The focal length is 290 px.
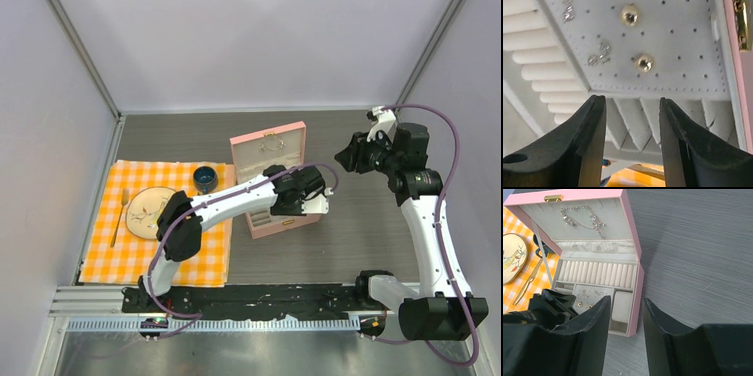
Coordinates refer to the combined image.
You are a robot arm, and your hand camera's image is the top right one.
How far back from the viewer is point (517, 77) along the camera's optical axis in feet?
0.751

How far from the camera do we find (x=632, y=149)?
0.769ft

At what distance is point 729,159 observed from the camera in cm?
6.9

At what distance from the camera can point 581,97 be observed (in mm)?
226

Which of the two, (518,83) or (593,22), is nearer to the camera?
(593,22)

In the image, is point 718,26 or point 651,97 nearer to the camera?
point 718,26

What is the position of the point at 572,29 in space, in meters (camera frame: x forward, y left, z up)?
(0.169, 0.032, 0.038)

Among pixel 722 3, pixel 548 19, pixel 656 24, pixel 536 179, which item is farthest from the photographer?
pixel 548 19

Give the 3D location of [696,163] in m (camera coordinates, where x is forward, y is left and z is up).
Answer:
(0.065, -0.015, -0.015)

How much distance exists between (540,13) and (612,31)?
0.144ft

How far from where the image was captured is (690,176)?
2.79 inches

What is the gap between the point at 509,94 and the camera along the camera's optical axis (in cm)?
23.9

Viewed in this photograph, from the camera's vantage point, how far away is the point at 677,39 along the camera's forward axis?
0.470ft

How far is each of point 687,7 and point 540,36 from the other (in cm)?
10.8

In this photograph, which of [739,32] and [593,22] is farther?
[593,22]

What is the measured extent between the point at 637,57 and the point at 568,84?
3.00 inches

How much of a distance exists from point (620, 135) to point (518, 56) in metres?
0.099

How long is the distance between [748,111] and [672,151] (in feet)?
0.265

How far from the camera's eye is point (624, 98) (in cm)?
19.9

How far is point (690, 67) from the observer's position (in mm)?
153

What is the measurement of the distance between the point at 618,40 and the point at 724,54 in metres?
0.058

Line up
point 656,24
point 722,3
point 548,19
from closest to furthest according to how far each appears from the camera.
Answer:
1. point 722,3
2. point 656,24
3. point 548,19

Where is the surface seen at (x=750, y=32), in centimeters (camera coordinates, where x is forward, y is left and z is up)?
(13.3, -5.8, 2.9)
